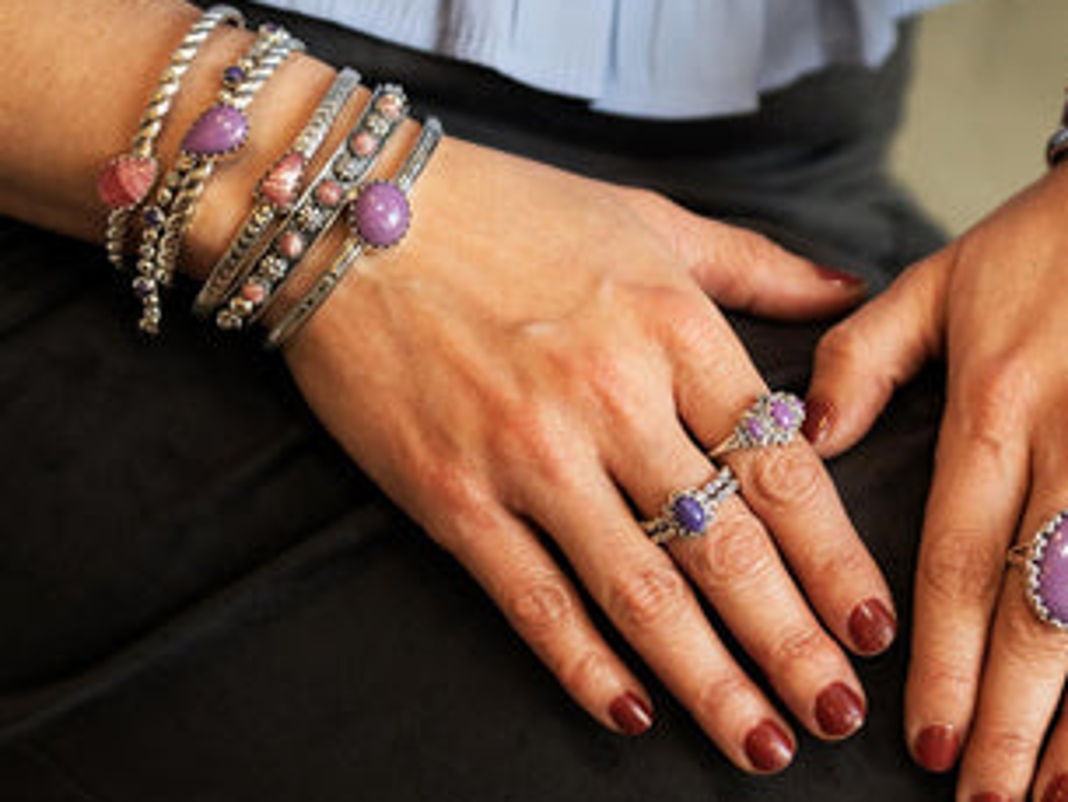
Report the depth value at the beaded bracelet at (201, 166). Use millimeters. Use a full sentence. In camera coordinates, the beaded bracelet at (201, 166) has a depth of 583mm.
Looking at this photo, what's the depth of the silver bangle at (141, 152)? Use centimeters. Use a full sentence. The range from the camera to the silver bangle at (141, 152) is 58.8cm.
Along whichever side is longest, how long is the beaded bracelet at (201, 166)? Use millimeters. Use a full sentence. The real-world length of the beaded bracelet at (201, 166) comes to approximately 69mm.
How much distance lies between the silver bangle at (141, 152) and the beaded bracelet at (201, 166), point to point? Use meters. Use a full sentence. The distance separating the silver bangle at (141, 152) and the beaded bracelet at (201, 166) is roughly 0.015m.
